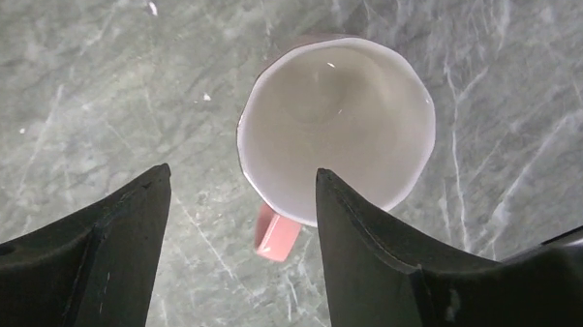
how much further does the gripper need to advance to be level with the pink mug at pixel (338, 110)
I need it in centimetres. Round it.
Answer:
11 centimetres
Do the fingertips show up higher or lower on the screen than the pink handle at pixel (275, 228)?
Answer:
higher
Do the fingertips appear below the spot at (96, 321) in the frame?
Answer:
no
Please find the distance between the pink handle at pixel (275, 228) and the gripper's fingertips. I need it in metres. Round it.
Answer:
0.06 metres
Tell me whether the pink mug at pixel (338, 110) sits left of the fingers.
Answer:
no
